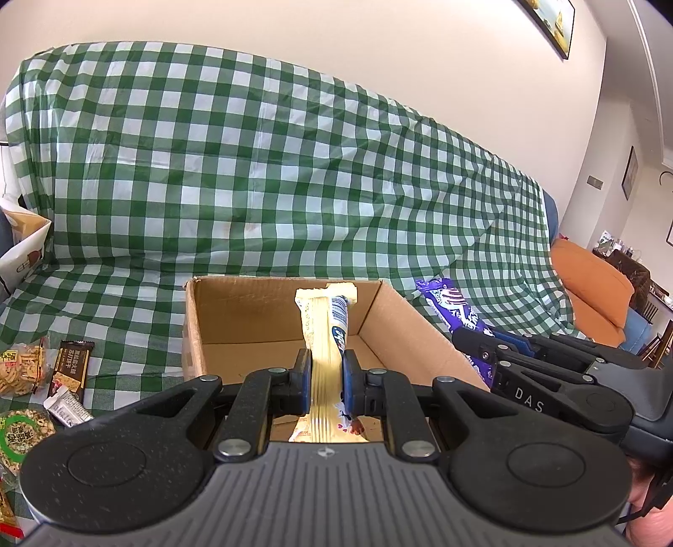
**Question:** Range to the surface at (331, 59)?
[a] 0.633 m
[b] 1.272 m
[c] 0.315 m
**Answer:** a

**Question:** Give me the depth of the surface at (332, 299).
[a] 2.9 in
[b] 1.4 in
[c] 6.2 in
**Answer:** c

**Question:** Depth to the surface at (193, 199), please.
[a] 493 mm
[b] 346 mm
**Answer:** a

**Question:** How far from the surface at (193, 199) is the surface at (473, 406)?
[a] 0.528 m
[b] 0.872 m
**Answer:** a

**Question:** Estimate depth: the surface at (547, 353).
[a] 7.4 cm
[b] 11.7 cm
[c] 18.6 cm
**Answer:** c

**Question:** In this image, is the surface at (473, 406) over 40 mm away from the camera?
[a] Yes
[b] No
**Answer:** a

